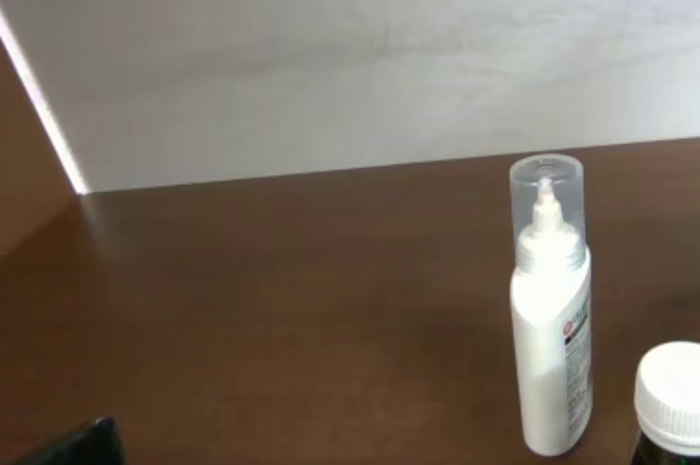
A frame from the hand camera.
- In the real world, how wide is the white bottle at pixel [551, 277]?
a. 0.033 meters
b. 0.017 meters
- a
